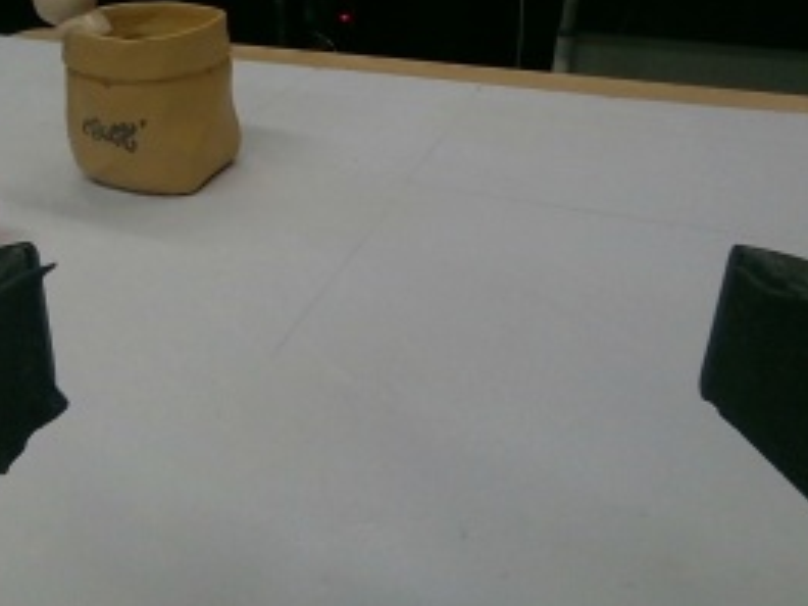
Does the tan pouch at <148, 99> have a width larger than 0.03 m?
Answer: yes
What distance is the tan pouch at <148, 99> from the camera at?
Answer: Roughly 29.4 cm.
